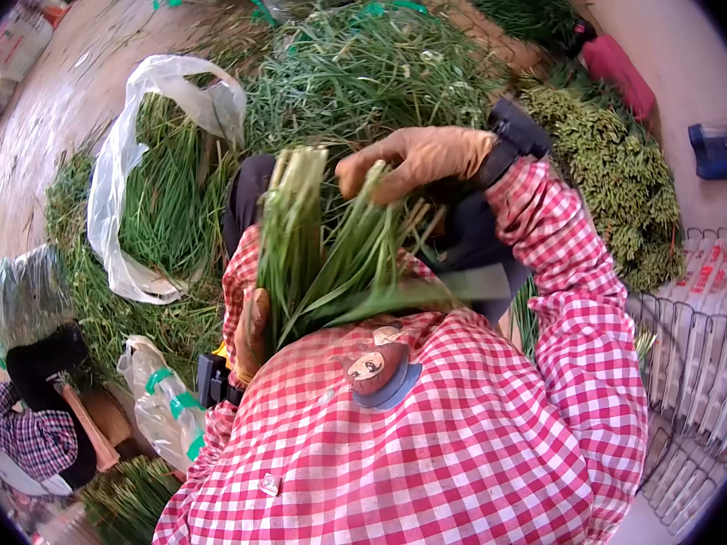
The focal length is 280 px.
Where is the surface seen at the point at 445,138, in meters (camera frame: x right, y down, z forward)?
(0.076, -0.123, 0.229)

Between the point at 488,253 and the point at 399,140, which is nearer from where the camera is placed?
the point at 399,140

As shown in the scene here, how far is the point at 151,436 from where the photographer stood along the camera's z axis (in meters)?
0.608

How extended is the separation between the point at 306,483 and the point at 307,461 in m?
0.015

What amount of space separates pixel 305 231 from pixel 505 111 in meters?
0.227

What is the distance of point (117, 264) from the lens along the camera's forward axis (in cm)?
46.9

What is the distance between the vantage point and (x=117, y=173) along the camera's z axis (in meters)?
0.386

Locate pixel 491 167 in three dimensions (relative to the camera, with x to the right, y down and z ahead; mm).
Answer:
(118, -95, 226)

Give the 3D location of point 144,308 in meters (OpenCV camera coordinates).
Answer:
(-0.696, 0.123, 0.691)

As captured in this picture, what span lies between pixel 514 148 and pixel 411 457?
0.859ft

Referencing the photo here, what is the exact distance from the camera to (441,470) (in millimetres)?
123

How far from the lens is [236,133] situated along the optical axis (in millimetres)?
563

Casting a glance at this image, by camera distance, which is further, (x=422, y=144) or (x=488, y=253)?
(x=488, y=253)

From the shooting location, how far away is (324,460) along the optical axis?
0.141 metres

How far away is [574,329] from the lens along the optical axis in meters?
0.184

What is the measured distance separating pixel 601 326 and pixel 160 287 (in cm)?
91.0

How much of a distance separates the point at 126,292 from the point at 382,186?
2.200 ft

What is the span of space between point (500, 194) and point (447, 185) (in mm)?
348

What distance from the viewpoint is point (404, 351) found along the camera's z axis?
9.16 inches

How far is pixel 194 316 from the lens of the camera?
0.737 meters
